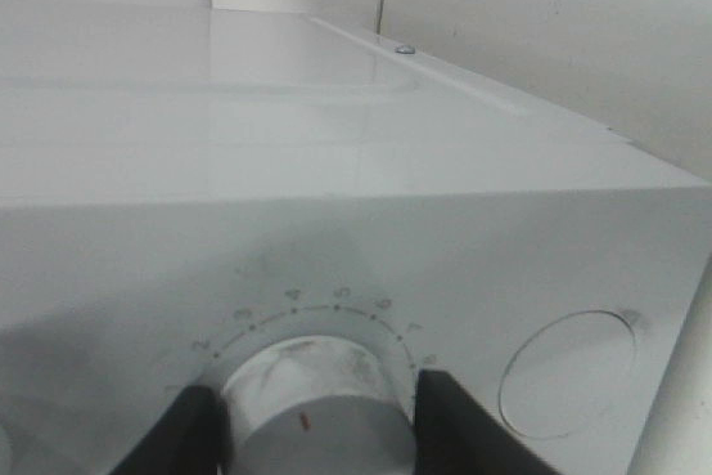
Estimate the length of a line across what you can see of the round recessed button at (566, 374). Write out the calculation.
Physical span ≈ 3.4 cm
Edges: (531, 439), (601, 311)
Apparent span = √((601 - 531)² + (439 - 311)²) = 146 px
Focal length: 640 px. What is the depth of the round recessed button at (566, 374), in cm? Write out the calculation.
Depth = focal length × physical span / apparent span = 640 × 3.4 / 146 = 14.9 cm
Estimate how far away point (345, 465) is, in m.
0.112
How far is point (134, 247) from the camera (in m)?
0.106
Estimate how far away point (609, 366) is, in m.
0.145
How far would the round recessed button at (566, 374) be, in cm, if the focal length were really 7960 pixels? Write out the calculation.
Depth = focal length × physical span / apparent span = 7960 × 3.4 / 146 = 185.4 cm
